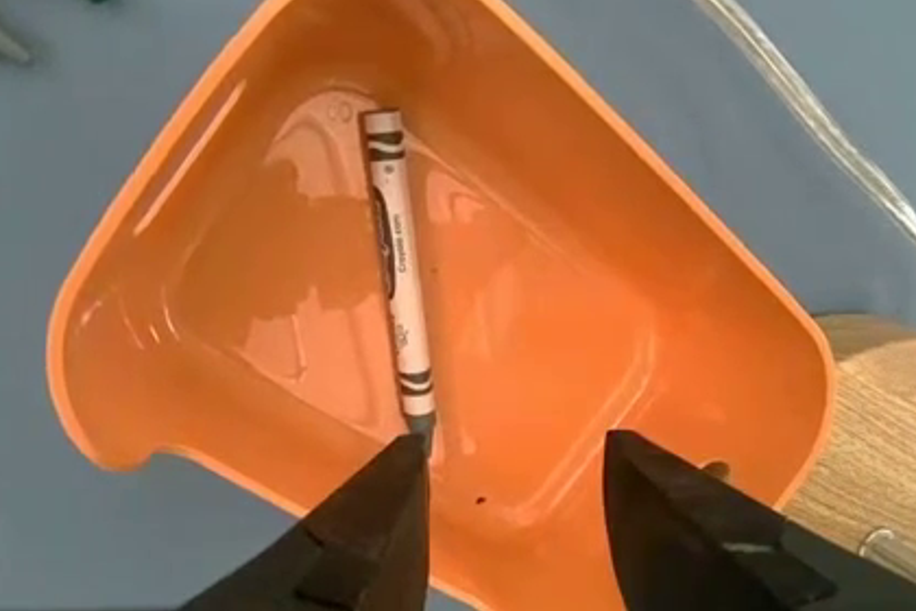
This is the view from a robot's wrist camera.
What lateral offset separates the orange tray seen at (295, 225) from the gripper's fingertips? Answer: 4.8 centimetres to the left.
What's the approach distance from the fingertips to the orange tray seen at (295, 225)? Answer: ~7.8 centimetres.
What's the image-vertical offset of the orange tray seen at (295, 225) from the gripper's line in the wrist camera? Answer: 2.5 centimetres up.
